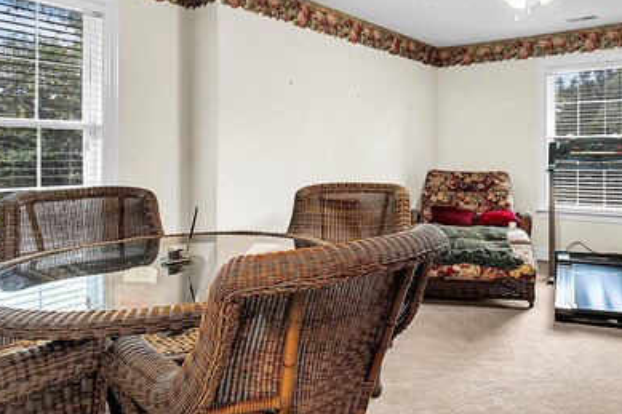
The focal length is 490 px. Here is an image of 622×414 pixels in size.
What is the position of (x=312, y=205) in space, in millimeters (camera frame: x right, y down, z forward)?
(24, -15, 2981)

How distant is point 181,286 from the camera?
1835 mm

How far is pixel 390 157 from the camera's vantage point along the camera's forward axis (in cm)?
527

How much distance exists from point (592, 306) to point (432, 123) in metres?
3.17

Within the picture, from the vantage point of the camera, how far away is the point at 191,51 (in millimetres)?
3731

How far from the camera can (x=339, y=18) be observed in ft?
14.7

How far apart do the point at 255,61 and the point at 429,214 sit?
8.39ft

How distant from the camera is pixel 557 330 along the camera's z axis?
3.16 meters

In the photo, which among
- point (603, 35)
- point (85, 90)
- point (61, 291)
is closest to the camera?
point (61, 291)

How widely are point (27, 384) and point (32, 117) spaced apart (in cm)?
216

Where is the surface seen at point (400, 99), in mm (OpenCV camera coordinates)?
(1021, -1216, 5328)

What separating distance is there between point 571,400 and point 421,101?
4034 mm

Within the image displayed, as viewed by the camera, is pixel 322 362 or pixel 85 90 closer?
pixel 322 362

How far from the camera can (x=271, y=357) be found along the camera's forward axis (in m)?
1.10

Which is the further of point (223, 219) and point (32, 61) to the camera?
point (223, 219)

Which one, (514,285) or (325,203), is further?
(514,285)

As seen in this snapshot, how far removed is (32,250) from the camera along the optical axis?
2.51m

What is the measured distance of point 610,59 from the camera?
4490 mm

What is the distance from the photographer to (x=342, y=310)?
112 centimetres

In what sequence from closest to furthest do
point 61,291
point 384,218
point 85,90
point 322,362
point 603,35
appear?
1. point 322,362
2. point 61,291
3. point 384,218
4. point 85,90
5. point 603,35

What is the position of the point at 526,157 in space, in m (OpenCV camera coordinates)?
(2.47, -0.56, 5.21)

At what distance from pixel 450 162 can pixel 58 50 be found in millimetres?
4285

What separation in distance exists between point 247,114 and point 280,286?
9.96 feet
